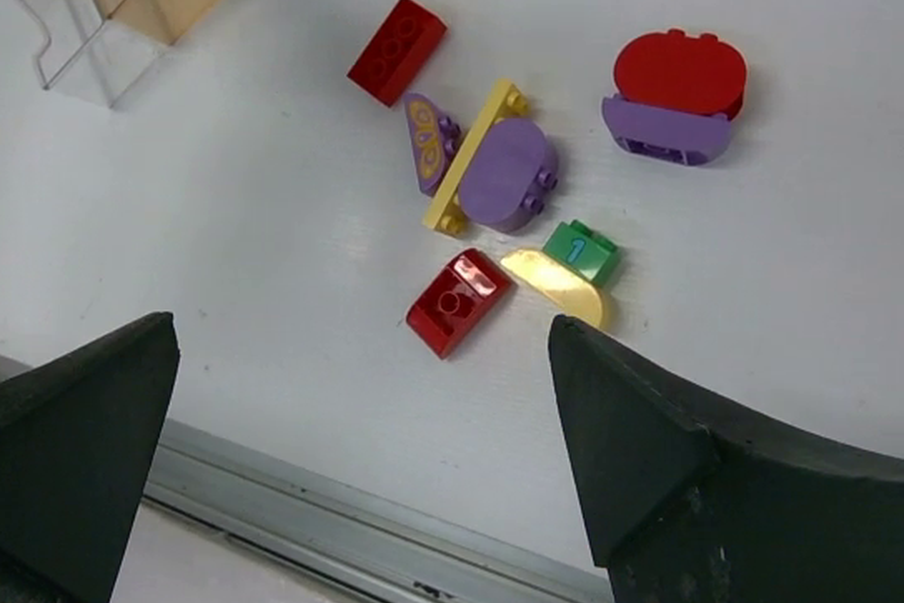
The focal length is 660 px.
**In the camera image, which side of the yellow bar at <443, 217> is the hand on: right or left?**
Left.

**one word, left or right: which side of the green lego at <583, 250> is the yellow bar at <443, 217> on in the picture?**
Left.

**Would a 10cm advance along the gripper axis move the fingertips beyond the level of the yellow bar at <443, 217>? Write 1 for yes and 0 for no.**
0

